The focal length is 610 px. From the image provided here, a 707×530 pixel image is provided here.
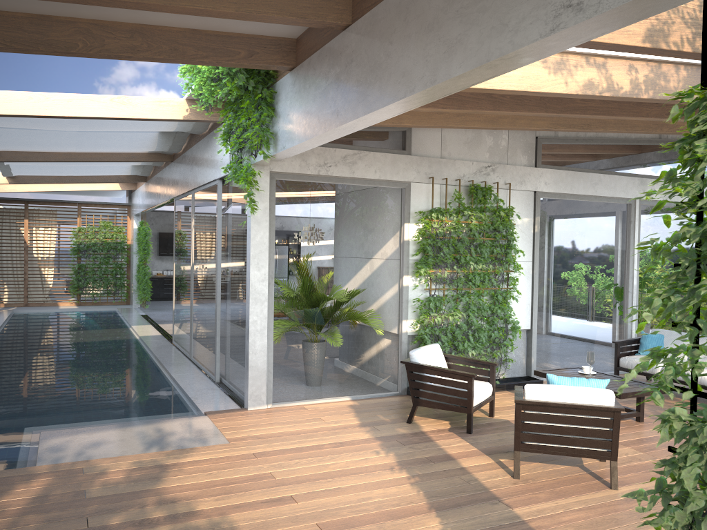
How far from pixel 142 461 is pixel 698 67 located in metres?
6.66

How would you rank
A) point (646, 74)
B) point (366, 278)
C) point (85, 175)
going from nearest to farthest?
1. point (646, 74)
2. point (366, 278)
3. point (85, 175)

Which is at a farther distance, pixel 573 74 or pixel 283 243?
pixel 283 243

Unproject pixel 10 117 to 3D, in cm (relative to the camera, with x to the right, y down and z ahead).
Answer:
(-426, -183, 760)

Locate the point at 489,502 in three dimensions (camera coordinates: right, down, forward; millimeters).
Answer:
(972, 1704, 4386)

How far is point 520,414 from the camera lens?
15.8ft

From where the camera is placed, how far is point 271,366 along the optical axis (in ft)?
22.6

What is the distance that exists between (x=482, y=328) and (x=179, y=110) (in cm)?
473

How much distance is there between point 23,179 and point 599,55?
518 inches

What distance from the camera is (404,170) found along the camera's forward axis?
7.52 m

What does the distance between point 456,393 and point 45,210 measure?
1584cm

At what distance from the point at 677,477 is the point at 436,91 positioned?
2325mm

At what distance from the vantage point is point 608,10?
7.54 ft

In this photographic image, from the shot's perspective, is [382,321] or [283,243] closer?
[283,243]

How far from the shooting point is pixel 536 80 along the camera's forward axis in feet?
18.1

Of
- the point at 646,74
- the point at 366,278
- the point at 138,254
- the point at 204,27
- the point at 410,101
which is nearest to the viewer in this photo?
the point at 410,101

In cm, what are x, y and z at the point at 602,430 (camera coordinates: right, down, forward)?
(191, 127, 470)

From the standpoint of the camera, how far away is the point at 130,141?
1002cm

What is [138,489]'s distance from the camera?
4.50 m

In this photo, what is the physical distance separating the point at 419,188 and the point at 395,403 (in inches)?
104

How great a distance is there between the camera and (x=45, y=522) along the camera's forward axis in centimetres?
394

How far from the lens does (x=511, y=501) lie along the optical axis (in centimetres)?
442

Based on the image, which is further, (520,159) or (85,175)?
(85,175)
